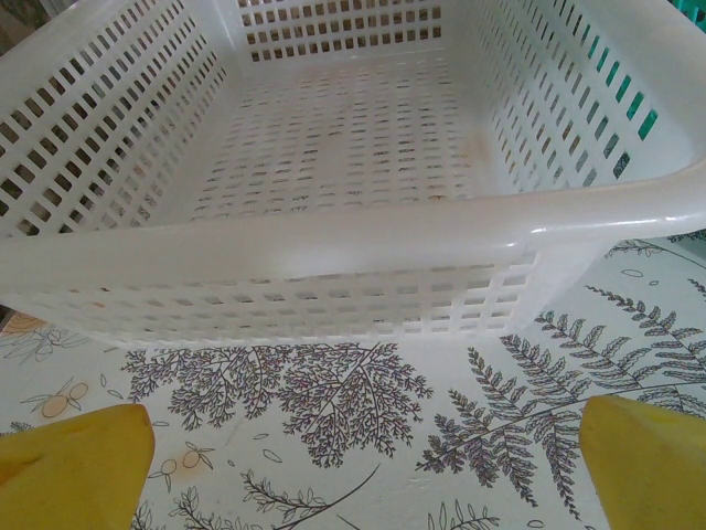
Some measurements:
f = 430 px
- Is the distance from the camera to the spot at pixel 644,262 greater than the distance to the white basket @ 332,260? Yes or no?
- yes
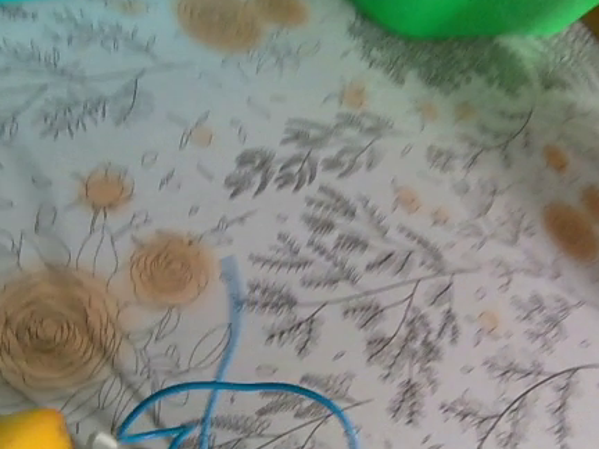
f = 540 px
- Is the distance from the camera to the spot at pixel 67,373 greater than the distance to the spot at pixel 302,200? Yes or no?
- no
